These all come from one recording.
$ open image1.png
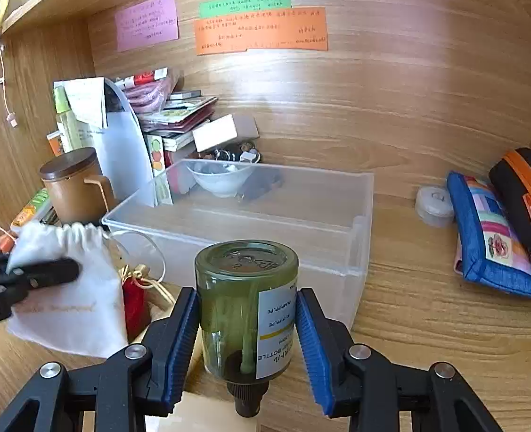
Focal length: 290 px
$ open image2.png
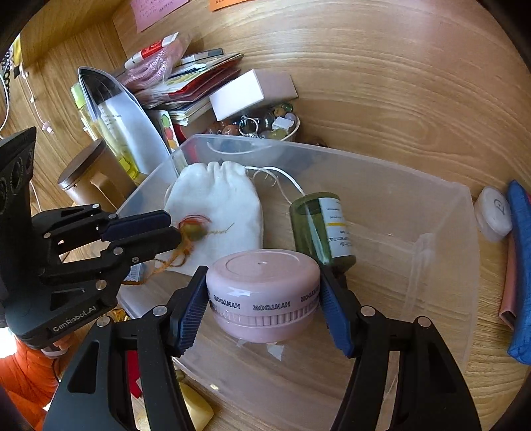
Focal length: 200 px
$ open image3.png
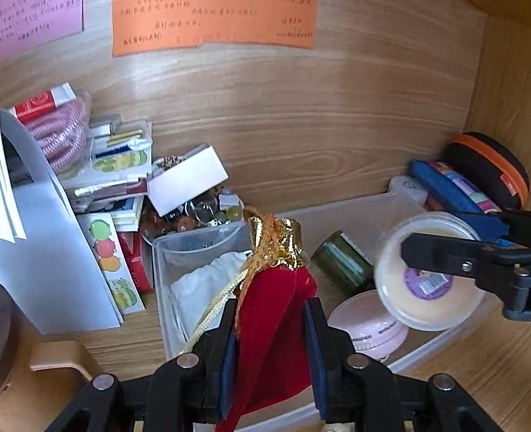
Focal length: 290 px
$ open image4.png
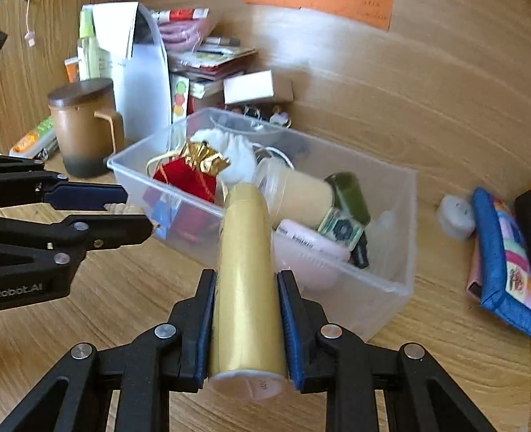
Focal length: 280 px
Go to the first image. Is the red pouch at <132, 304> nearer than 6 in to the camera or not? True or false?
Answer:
false
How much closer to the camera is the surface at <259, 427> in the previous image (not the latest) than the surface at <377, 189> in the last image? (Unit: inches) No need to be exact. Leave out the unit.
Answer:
7
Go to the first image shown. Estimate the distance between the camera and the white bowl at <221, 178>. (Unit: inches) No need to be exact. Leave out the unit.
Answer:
15
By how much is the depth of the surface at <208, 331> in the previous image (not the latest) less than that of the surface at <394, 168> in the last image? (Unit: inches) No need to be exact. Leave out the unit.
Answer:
7
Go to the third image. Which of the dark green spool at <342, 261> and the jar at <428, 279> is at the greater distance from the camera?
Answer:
dark green spool
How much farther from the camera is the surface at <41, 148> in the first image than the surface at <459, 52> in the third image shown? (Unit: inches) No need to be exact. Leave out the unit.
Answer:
4
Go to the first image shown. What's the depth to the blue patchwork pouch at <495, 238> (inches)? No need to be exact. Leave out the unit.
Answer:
9
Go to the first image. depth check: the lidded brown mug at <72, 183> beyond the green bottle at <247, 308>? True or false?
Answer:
true
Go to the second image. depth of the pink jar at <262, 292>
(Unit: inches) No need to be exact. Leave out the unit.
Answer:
3
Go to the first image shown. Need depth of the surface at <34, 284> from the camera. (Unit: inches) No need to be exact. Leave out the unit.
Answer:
6
